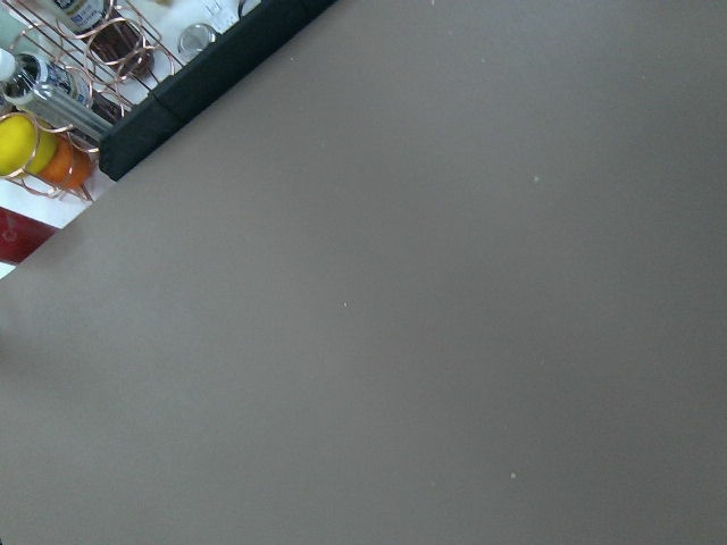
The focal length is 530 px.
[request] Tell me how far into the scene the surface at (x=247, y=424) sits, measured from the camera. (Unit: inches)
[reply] Roughly 19.7 inches.
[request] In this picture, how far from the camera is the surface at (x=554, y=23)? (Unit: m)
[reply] Estimated at 0.498 metres.
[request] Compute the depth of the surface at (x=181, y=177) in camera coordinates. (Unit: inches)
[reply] I'd estimate 22.0 inches.
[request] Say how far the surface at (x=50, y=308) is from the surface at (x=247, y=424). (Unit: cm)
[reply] Straight line: 25.9 centimetres.
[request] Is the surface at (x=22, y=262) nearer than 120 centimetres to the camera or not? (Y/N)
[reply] Y
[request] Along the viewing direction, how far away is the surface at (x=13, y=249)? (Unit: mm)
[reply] I'd say 581 millimetres.
